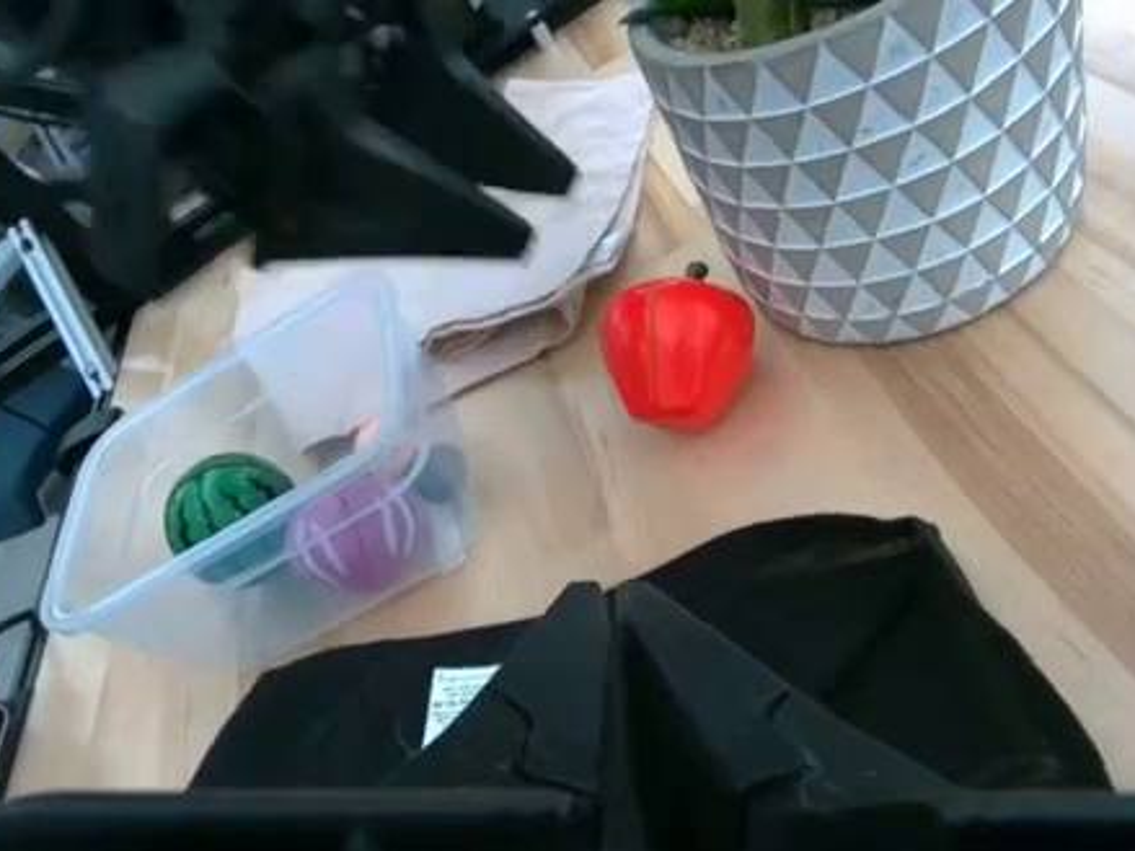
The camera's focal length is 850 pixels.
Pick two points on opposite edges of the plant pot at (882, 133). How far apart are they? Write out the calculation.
Actual size ≈ 12.3 cm
Opposite edges: (699, 191), (1084, 151)
Apparent size = sqrt((1084 - 699)^2 + (191 - 151)^2) = 387 px
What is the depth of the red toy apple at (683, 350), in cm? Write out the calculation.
Actual size ≈ 5.6 cm
Opposite edges: (656, 280), (711, 423)
Apparent size = sqrt((711 - 656)^2 + (423 - 280)^2) = 153 px
Depth = focal length * actual size / apparent size = 850 * 5.6 / 153 = 31.1 cm
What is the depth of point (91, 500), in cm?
36.9
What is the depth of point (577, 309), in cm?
40.2
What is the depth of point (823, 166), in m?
0.255
